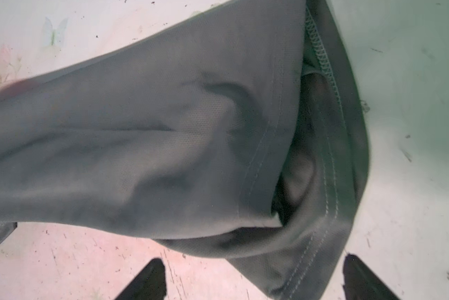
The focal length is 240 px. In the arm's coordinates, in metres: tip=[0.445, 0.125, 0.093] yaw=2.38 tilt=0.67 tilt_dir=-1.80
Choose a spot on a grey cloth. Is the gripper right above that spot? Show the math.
Grey cloth: pixel (197, 143)
Spot straight below the gripper: (285, 224)
Error right in the picture: about -0.065 m
Error up in the picture: about 0.050 m
Picture right, in the arm's axes = (cos(yaw), sin(yaw)) = (cos(2.38), sin(2.38)) = (-0.724, 0.690)
Picture up, in the arm's axes = (-sin(yaw), cos(yaw)) = (-0.690, -0.724)
Move = error right * picture right + error up * picture up = -0.065 * (-0.724, 0.690) + 0.050 * (-0.690, -0.724) = (0.013, -0.081) m
New position = tip + move = (0.445, 0.125) + (0.013, -0.081) = (0.458, 0.044) m
Distance to move = sqrt(0.013^2 + (-0.081)^2) = 0.082 m
Lined up (within 0.02 m)? 0.082 >= 0.02, so no
